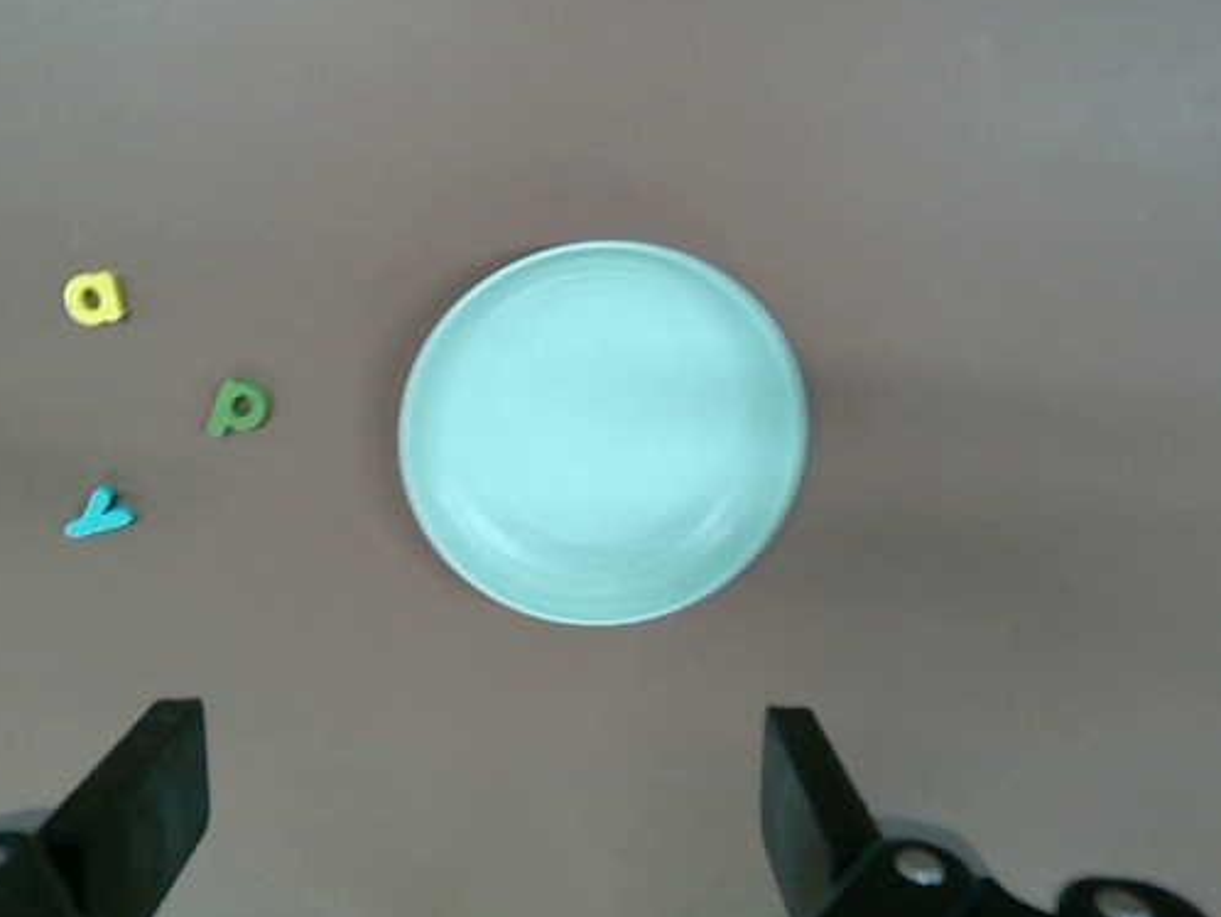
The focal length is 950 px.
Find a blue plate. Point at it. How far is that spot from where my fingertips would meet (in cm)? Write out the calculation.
Where the fingertips would meet: pixel (492, 727), depth ≈ 16.4 cm
Blue plate: pixel (606, 425), depth ≈ 48.7 cm
Forward = object depth - fingertip depth = 48.7 - 16.4 = 32.3 cm
Right of the fingertips ≈ 3.7 cm
Down from the fingertips ≈ -3.7 cm
Distance = sqrt(forward^2 + right^2 + down^2) = sqrt(32.3^2 + 3.7^2 + (-3.7)^2) = 32.7 cm
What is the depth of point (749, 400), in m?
0.480
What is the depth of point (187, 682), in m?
0.521
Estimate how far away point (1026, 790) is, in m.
0.554
